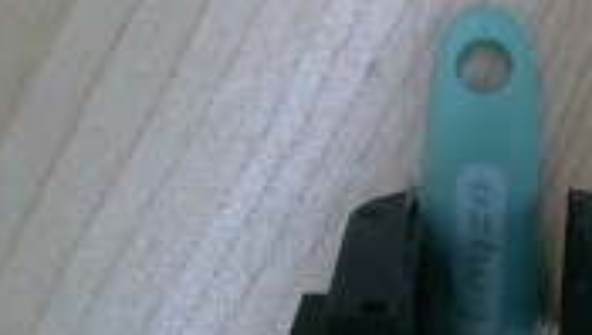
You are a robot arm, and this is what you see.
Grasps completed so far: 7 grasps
For this image, determine the depth of the teal handle at [478, 147]. Reply in plain English. 10.3cm, roughly.
What distance is the spot at pixel [390, 28] from the camera at? Reply in plain English. Looks like 11.0cm.
From where this photo was taken, how far away is the spot at pixel [549, 150]? Reply in plain English. 10.6cm.
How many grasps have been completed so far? 7 grasps
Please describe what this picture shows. The picture shows a teal handle with a hole in its end, lying between the black fingers of a gripper above a light wood-grain surface.
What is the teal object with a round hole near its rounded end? It appears to be the handle of a utensil or tool.
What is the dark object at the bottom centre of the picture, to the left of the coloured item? It is a black finger of the gripper.
